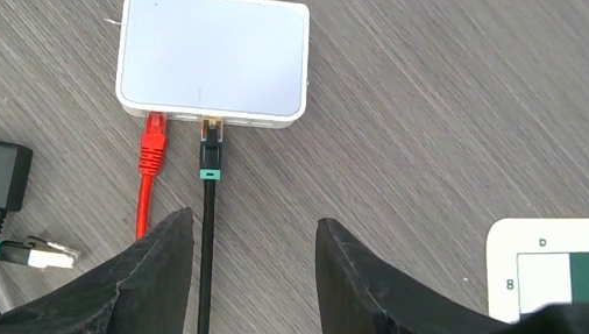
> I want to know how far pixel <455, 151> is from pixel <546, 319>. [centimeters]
approx. 30 centimeters
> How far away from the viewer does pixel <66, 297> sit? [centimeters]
approx. 8 centimeters
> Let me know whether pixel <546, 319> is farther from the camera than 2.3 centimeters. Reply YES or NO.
YES
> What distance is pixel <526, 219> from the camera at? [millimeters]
approx. 333 millimeters
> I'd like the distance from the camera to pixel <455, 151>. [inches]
approx. 13 inches
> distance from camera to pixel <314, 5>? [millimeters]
approx. 317 millimeters
